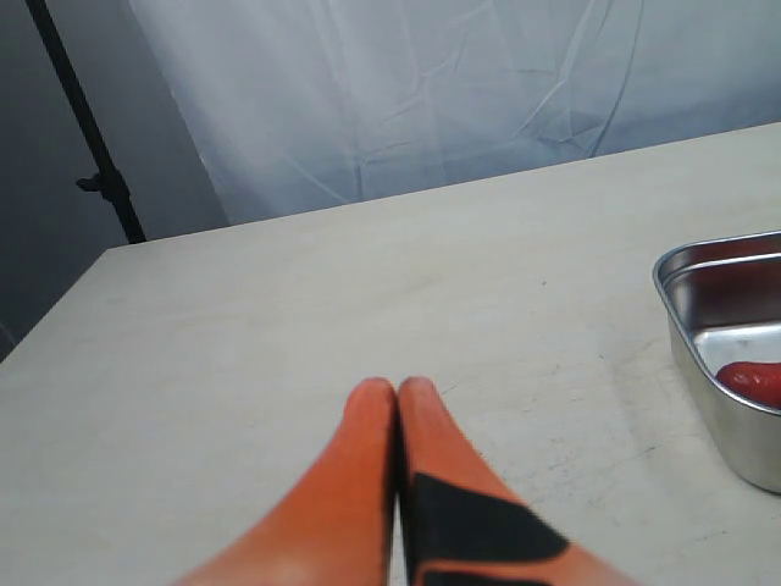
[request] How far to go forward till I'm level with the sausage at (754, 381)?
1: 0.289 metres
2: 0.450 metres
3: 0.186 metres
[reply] 3
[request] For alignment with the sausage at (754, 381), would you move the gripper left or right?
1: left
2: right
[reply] 2
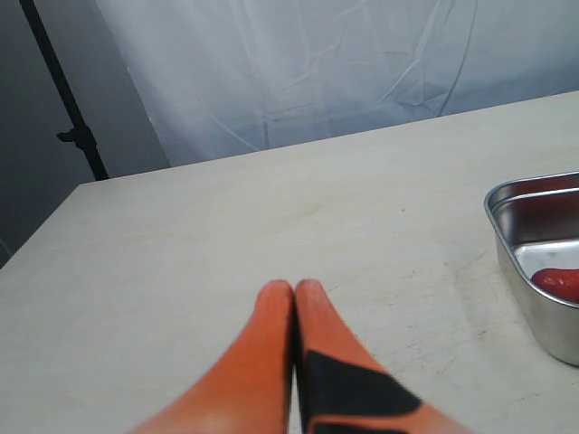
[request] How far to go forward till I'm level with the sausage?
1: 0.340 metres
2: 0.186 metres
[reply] 2
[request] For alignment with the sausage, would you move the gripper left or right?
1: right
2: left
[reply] 1
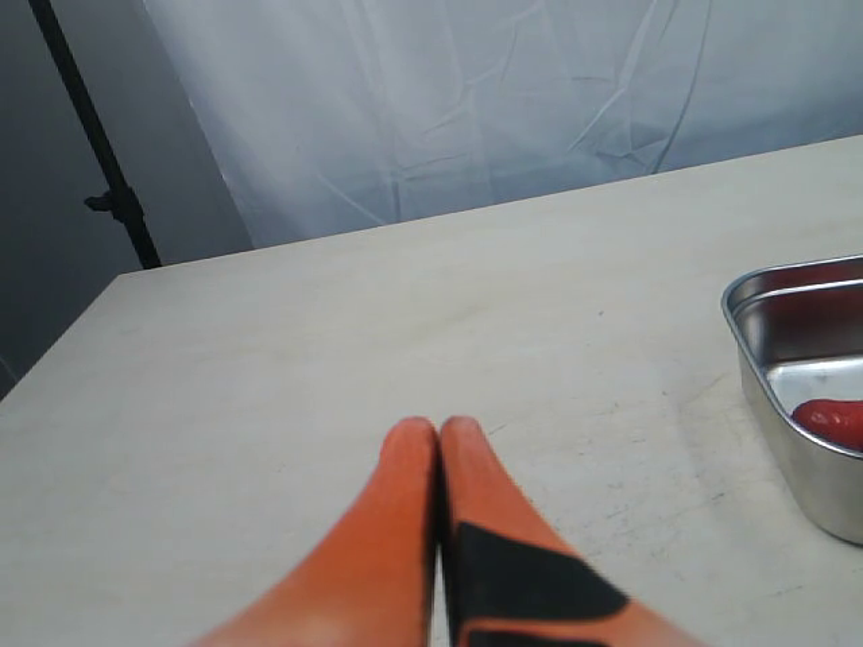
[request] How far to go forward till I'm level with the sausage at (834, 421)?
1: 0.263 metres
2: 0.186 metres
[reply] 2
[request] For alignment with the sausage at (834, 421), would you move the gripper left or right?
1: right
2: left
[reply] 1
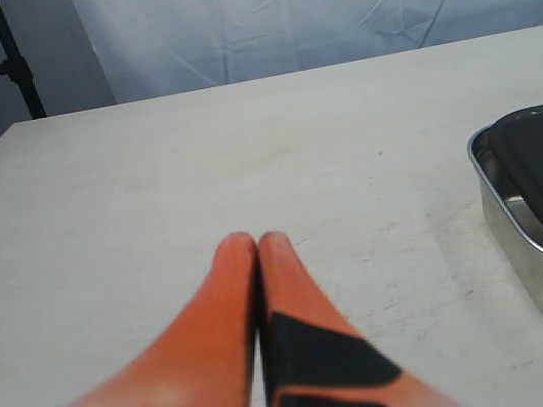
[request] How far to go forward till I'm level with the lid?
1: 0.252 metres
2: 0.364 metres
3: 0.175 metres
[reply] 1
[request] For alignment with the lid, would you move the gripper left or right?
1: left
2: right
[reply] 2
